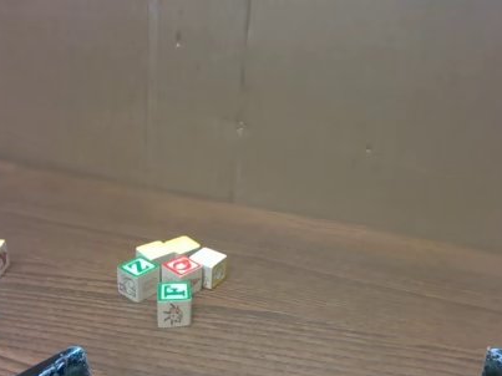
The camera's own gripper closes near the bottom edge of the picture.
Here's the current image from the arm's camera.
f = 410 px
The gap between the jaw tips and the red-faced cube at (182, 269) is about 33 centimeters.
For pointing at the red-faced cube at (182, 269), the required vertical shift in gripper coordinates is down.
